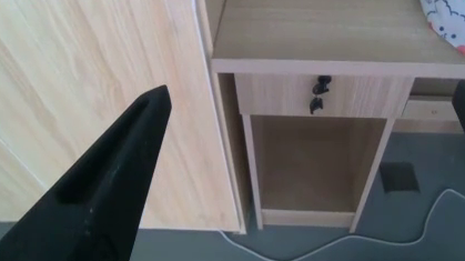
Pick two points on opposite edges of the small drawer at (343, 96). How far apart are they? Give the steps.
True size: about 28.9 cm
Edge pixels: (237, 93), (406, 98)
Size in the image = sqrt((406 - 237)^2 + (98 - 93)^2) = 169 px
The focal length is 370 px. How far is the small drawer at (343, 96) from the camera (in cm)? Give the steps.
Distance from the camera = focal length * true size / size in the image = 370 * 28.9 / 169 = 63.3 cm
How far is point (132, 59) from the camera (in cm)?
56.2
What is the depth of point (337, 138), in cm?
116.2
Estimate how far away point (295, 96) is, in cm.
62.8
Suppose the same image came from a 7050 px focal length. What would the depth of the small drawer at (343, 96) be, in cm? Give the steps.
Distance from the camera = focal length * true size / size in the image = 7050 * 28.9 / 169 = 1205.6 cm
